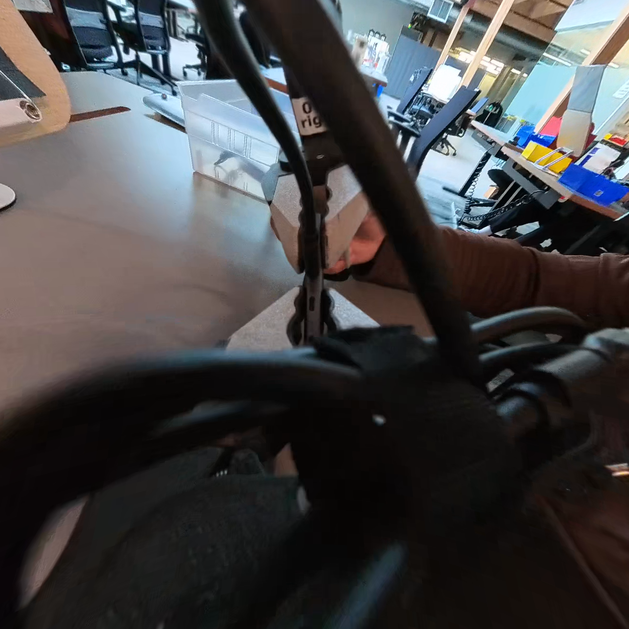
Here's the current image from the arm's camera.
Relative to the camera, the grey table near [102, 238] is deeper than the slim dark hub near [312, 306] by 129 millimeters.
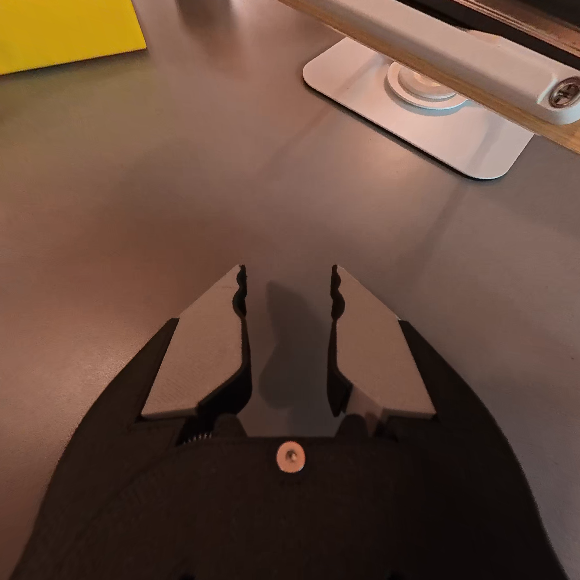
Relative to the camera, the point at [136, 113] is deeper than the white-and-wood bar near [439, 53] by 101 millimeters.
